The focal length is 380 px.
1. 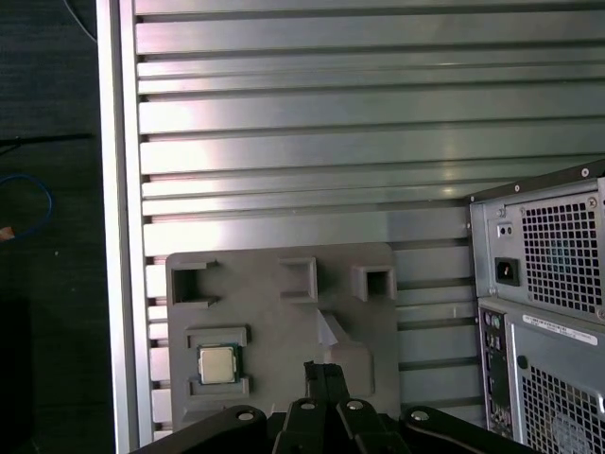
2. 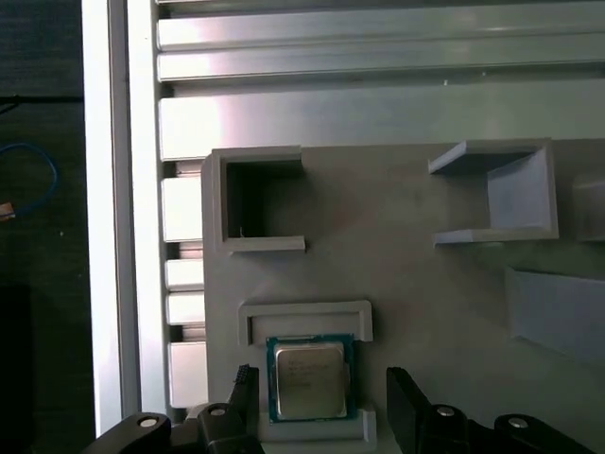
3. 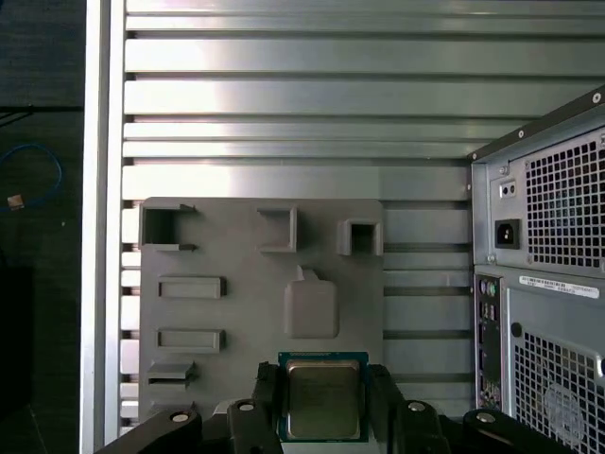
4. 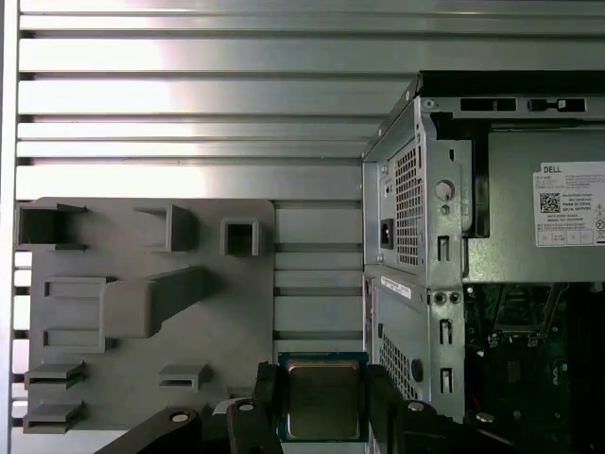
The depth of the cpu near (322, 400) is 147 mm.
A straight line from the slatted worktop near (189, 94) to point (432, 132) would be 252 mm long.
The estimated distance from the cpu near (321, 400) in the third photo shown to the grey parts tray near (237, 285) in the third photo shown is 200 mm.
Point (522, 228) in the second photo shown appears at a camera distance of 137 mm.
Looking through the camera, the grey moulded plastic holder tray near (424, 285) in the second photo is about 174 mm away.
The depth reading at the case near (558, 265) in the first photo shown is 271 mm.
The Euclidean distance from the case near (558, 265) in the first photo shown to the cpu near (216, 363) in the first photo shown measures 291 mm.
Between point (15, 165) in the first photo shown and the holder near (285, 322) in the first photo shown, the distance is 1264 mm.
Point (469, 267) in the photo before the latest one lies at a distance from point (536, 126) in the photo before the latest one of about 143 mm.
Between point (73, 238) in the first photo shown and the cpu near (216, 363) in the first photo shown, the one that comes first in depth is the cpu near (216, 363) in the first photo shown.
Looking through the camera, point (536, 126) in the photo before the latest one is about 244 mm away.
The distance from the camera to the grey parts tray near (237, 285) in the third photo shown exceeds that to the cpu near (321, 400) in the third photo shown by 188 mm.
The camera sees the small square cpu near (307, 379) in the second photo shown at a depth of 159 mm.
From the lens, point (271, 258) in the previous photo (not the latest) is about 336 mm away.
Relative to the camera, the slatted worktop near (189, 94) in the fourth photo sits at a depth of 345 mm.
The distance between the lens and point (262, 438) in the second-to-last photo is 90 mm.
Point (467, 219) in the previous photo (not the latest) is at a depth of 345 mm.
